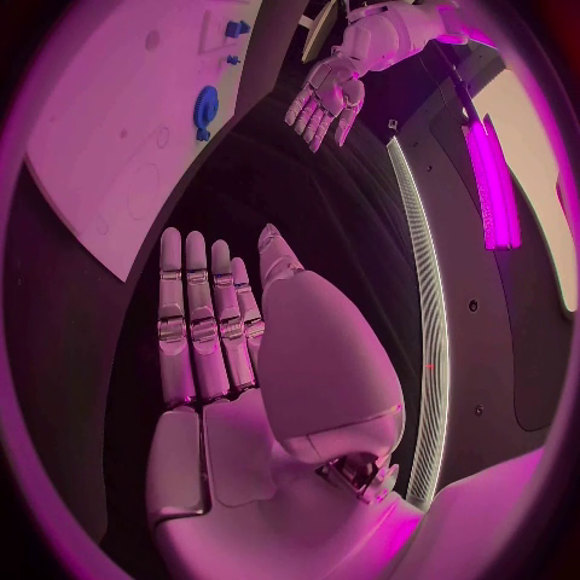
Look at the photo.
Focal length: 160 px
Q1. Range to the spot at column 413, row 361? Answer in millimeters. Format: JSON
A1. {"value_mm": 993}

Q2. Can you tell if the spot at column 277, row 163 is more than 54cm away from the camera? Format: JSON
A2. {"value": true}

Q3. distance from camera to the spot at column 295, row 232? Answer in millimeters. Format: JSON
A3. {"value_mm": 724}

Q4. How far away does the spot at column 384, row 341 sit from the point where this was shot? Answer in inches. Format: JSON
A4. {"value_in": 33.6}

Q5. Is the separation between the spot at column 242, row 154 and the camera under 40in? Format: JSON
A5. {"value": true}

